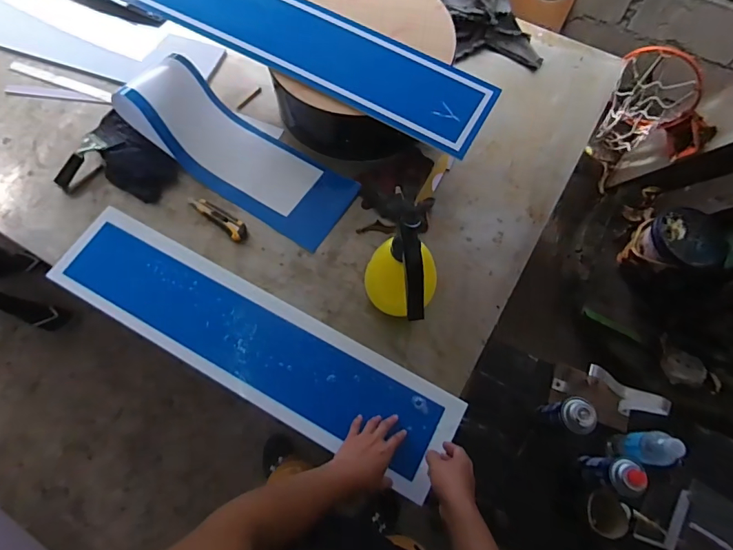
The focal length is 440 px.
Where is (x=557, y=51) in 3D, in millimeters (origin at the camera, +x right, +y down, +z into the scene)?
(507, -593, 1178)

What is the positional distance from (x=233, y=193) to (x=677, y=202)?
5.153ft

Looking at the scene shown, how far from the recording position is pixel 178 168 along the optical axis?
3.339ft

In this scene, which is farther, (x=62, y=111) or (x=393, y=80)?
(x=62, y=111)

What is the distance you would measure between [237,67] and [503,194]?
753 mm

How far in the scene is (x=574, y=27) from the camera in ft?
5.858

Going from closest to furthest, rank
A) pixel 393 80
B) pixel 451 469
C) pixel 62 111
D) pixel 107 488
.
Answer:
1. pixel 451 469
2. pixel 393 80
3. pixel 62 111
4. pixel 107 488

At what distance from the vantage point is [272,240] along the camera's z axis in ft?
3.210

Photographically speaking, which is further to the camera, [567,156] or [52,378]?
[52,378]

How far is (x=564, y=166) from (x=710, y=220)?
2.472ft

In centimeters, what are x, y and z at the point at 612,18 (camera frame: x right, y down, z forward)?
(93.9, -97.8, 169.8)

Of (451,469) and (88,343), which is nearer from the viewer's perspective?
(451,469)

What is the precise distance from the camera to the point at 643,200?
173.0 cm

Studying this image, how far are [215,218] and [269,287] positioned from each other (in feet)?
0.673

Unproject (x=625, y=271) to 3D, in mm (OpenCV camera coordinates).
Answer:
(914, -11, 1570)

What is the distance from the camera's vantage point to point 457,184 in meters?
1.037

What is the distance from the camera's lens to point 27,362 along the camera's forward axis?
1.570 metres

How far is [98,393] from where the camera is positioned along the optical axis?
1.506 meters

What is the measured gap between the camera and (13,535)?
4.601ft

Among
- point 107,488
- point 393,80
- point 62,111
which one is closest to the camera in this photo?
point 393,80

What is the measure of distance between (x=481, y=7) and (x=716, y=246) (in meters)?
1.045

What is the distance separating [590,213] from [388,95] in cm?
119.0

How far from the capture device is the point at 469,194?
102.6 cm
